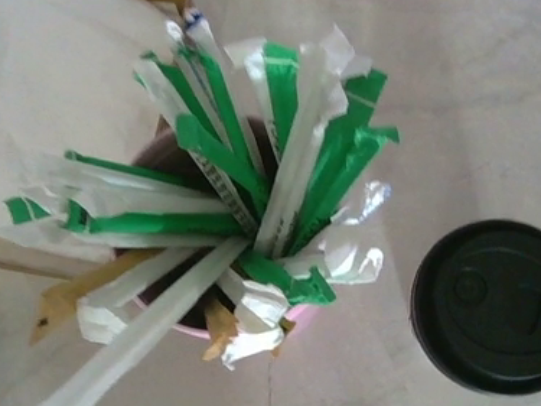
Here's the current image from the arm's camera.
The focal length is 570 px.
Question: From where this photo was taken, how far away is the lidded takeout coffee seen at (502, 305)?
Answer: 27.0cm

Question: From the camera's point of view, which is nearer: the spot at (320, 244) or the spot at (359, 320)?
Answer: The spot at (320, 244)

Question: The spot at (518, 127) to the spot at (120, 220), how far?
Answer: 31.5cm

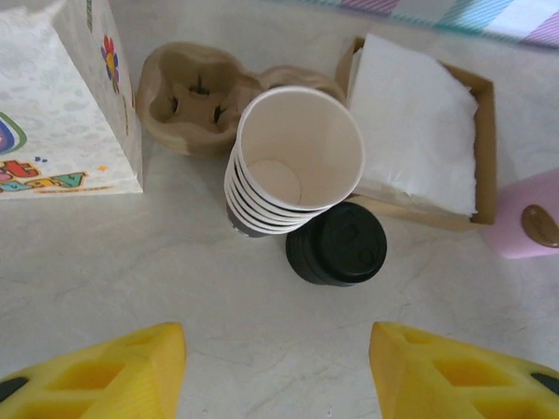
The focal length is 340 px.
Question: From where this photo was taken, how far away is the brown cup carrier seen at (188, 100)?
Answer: 38.3cm

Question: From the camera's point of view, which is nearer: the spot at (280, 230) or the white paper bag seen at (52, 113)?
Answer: The white paper bag seen at (52, 113)

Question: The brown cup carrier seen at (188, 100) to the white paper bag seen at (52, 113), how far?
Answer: 20.5cm

